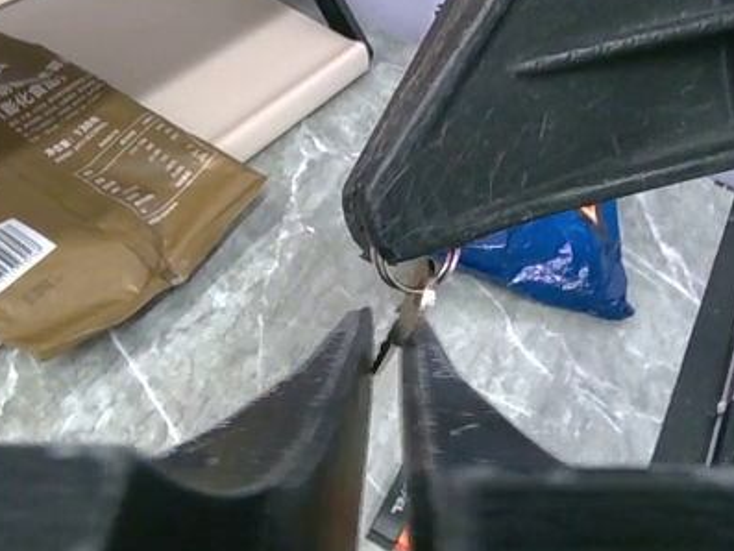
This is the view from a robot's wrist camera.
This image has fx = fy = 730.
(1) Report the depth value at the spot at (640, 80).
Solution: 11.7 cm or so.
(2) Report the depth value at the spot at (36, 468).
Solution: 3.6 cm or so.
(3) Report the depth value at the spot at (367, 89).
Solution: 64.5 cm or so.
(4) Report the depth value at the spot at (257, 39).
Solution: 62.7 cm or so.
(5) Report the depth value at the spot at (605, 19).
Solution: 11.3 cm or so.
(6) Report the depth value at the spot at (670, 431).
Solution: 46.7 cm or so.
